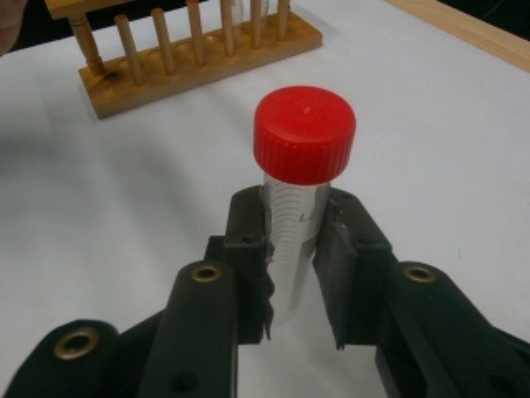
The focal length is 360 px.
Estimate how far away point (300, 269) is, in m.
0.096
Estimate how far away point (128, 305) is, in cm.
20.9
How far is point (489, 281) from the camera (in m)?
0.212
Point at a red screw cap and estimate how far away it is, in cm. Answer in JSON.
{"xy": [303, 115], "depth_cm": 5.9}
